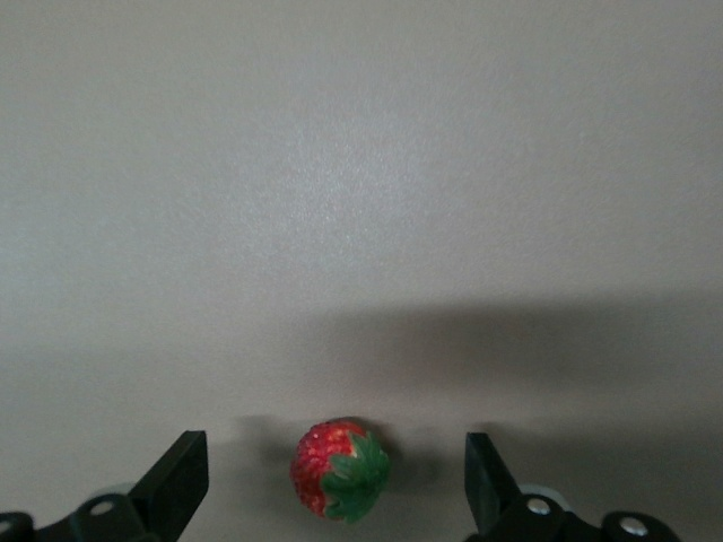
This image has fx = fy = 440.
Question: the depth at pixel 119,429 (cm)? Number only.
Answer: 17.7

Question: Tell me by how much pixel 68,394 is farther from the camera than pixel 339,425. Answer in cm. Number only.
Answer: 2.5

Question: Could you estimate how far pixel 635,337 is from the camera (cm)? Number only.
Answer: 14.9

Question: Estimate the distance between the camera and pixel 349,111. Answer in cm. Number only.
Answer: 16.0

